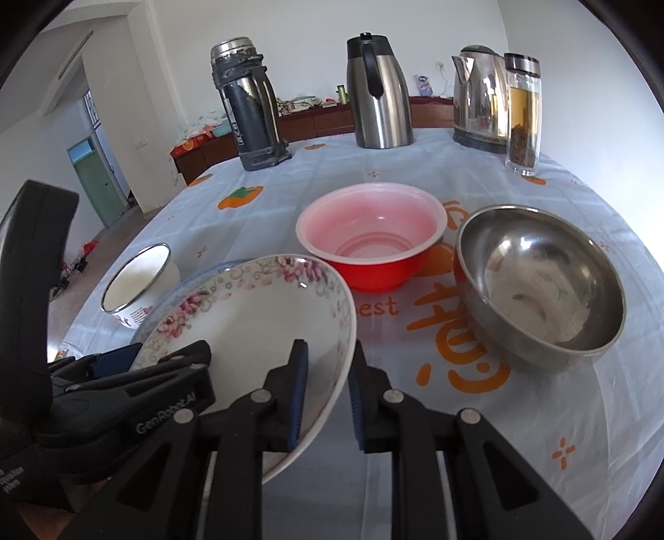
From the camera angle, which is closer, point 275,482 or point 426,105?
point 275,482

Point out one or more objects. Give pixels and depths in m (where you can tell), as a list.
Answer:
- red plastic bowl (369, 241): 0.226 m
- dark thermos (249, 108): 0.427 m
- electric kettle (477, 96): 0.345 m
- steel carafe (380, 92): 0.357 m
- glass tea bottle (523, 116)
- steel bowl (540, 283): 0.140 m

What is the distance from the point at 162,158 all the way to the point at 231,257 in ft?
11.18

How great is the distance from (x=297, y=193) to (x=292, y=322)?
26.3 cm

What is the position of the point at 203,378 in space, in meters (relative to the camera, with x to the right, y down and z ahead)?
(-0.054, 0.042, 0.100)

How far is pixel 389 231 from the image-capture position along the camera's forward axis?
0.730 ft

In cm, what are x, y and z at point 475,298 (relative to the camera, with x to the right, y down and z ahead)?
(7.3, 0.7, 10.7)

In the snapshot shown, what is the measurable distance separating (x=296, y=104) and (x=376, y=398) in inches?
97.03

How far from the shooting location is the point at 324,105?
1.85 meters

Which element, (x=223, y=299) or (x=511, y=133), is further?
(x=511, y=133)

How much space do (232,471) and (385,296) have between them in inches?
6.50

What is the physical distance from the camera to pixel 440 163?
36.6 centimetres

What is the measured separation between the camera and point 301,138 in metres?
1.97

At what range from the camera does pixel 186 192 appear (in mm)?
570

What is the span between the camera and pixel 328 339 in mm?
132

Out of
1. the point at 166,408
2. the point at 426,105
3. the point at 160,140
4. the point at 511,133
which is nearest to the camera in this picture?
the point at 166,408

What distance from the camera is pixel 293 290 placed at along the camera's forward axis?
0.17 m

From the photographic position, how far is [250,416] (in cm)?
6.6
